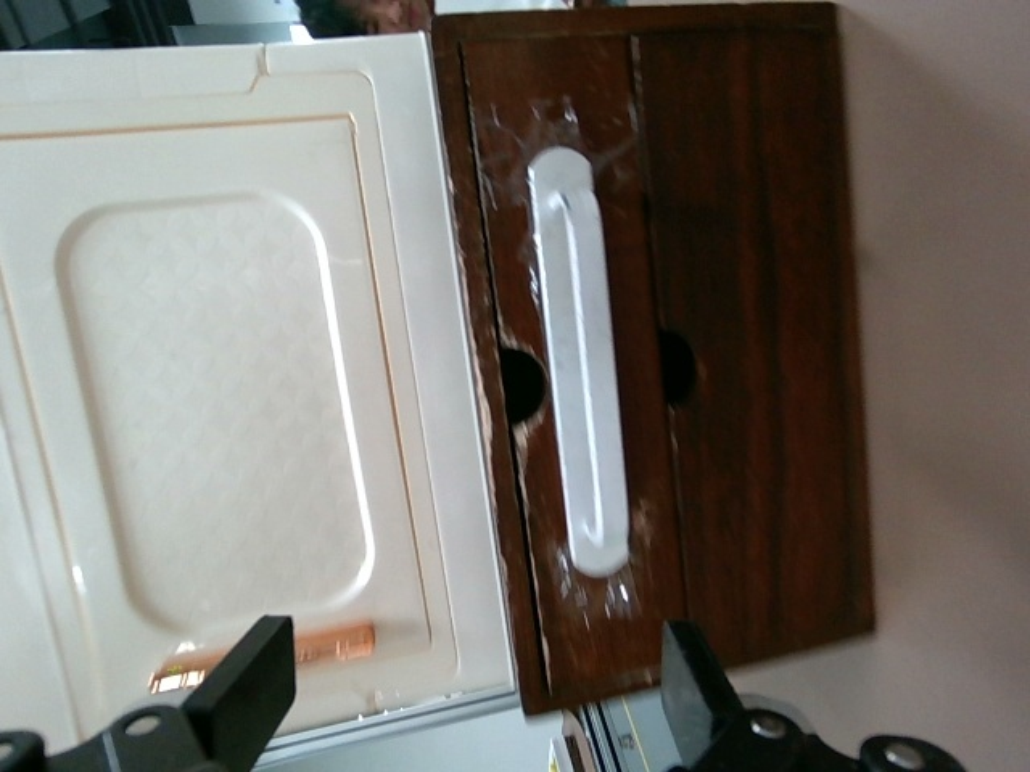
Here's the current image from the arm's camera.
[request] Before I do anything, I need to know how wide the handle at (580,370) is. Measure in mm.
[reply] 31 mm
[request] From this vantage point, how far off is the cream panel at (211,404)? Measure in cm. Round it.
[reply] 29 cm
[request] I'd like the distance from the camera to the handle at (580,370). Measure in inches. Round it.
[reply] 12 in
